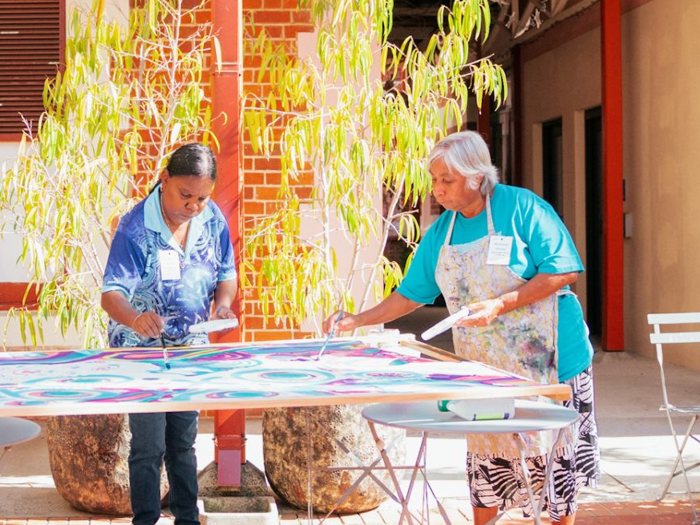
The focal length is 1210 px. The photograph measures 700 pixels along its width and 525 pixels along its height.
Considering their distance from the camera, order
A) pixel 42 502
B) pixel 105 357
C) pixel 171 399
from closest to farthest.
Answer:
pixel 171 399 → pixel 105 357 → pixel 42 502

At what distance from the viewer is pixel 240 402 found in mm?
3169

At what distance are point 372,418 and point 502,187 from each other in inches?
37.0

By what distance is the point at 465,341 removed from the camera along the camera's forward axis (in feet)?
13.8

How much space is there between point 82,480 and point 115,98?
5.25 feet

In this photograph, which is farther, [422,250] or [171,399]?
[422,250]

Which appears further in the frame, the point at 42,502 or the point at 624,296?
the point at 624,296

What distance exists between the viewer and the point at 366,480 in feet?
16.5

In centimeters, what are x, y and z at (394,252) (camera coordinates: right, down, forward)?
(62, -14, 1725)

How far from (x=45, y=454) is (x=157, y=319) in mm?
2665

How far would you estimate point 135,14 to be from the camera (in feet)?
17.0

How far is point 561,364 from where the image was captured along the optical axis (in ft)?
13.4

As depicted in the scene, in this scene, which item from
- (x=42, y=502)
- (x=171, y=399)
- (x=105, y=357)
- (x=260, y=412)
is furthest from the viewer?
(x=260, y=412)

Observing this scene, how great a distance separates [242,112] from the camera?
556 cm

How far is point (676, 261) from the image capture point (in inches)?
386

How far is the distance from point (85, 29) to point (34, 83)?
1856 mm

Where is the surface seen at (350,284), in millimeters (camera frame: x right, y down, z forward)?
(-3, 96, 5437)

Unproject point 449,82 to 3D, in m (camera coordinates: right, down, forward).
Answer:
(0.41, -0.75, 5.09)

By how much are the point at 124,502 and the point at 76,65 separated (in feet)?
6.01

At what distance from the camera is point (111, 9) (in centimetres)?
680

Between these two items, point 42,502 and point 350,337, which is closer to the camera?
point 350,337

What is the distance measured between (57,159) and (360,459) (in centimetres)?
175

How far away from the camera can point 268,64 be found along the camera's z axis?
540 centimetres
